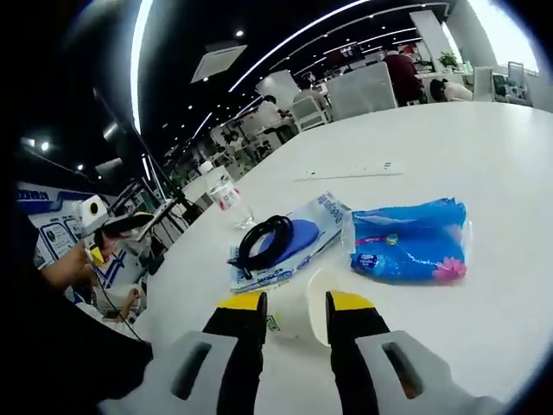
spatial distance the thin paper strip @ column 346, row 173 to the cup @ column 298, row 294: 30.6 centimeters
relative depth the cup @ column 298, row 294 wrt the blue bag @ column 415, row 241: 6.5 centimeters
the thin paper strip @ column 346, row 173 distance from lens: 42.1 centimeters
the spot at pixel column 289, row 81 depth (from camera): 509.4 centimeters
the spot at pixel column 238, row 59 depth value: 334.9 centimeters
closer one (the spot at pixel column 181, row 310, the spot at pixel column 307, row 155): The spot at pixel column 181, row 310
